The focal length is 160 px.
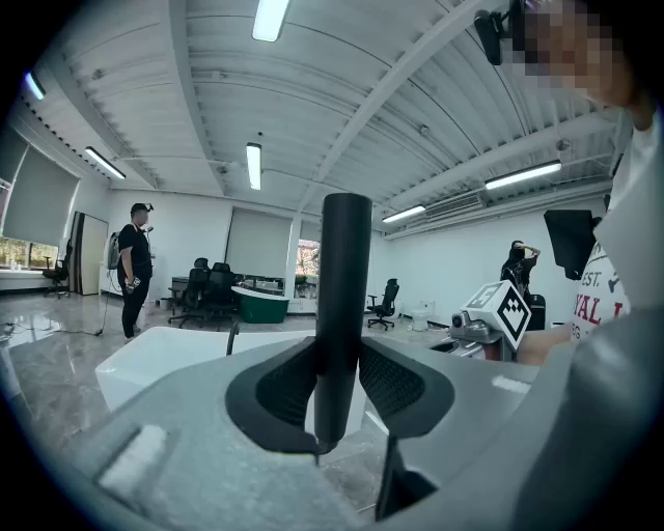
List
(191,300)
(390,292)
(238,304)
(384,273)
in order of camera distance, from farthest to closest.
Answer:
(384,273), (390,292), (238,304), (191,300)

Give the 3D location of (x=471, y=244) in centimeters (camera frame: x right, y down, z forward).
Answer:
(289.1, -40.5, 264.7)

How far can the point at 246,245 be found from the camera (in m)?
3.34

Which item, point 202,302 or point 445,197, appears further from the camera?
point 445,197

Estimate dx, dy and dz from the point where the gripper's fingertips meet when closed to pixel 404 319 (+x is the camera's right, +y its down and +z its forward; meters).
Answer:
(1.856, 1.446, 3.697)

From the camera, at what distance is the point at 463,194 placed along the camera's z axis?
6.816 feet

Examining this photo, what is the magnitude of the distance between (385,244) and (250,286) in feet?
13.15

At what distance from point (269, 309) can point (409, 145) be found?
3.44 m

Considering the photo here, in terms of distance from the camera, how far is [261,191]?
305.0 centimetres

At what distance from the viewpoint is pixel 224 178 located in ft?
8.22

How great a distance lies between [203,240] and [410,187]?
4.35m

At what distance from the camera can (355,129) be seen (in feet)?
4.32

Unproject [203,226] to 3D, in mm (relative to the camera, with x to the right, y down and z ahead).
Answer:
(-2878, -821, 2843)

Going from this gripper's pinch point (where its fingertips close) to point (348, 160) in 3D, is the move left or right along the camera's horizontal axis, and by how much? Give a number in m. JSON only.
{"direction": "right", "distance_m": 0.206}

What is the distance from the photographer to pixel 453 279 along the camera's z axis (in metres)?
2.95

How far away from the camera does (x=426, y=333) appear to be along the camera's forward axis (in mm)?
2793

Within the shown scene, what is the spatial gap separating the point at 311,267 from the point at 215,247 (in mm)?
2327

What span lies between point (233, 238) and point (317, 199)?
6.967ft

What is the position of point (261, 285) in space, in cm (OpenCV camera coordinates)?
(-170.9, 53.2, 352.0)

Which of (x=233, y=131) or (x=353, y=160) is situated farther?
(x=353, y=160)

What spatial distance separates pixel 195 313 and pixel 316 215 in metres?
3.47

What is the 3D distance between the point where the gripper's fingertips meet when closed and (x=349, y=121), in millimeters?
2055

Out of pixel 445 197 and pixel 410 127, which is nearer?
pixel 410 127

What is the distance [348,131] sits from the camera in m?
1.41

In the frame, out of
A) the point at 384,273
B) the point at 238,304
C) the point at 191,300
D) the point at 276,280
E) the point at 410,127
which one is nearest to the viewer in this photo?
the point at 410,127

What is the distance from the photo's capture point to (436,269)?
3375 mm

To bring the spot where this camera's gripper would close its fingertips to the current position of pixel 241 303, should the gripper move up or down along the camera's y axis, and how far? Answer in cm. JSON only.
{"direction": "down", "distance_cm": 67.2}
